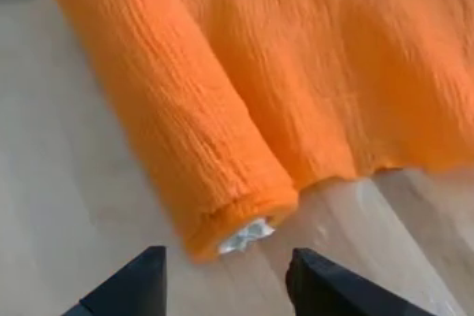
remaining stroke from the fingertips to the pale core (centimeters):
2.1
fingertip-to-pale core lateral offset (centimeters):
right: 0.6
